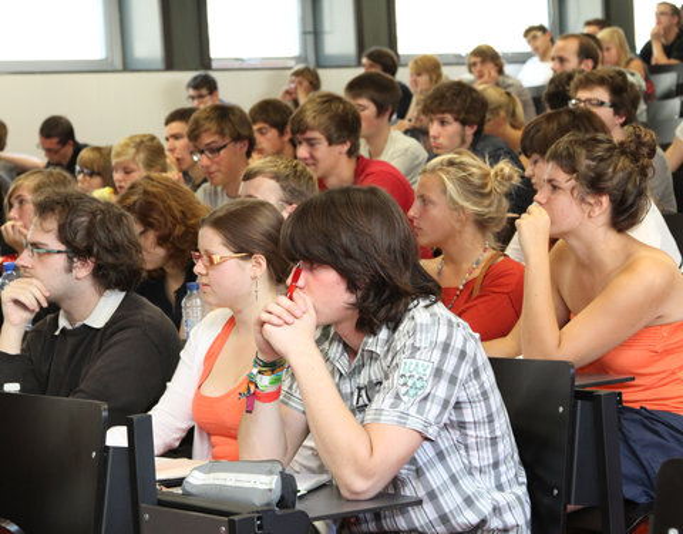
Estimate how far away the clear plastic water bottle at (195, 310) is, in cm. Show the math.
Endpoints: (189, 282), (187, 338)
Actual span: about 19.2 cm
Span in pixels = sqrt((189 - 187)^2 + (338 - 282)^2) = 56 px
Focal length: about 1920 px
Distance from the camera = focal length * actual span / span in pixels = 1920 * 19.2 / 56 = 658.3 cm
